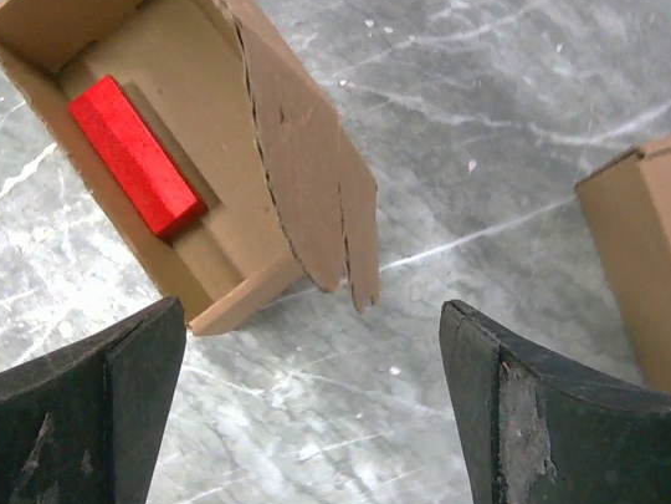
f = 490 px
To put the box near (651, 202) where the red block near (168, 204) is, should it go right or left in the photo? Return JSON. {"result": "left"}
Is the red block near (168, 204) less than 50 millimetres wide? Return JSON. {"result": true}
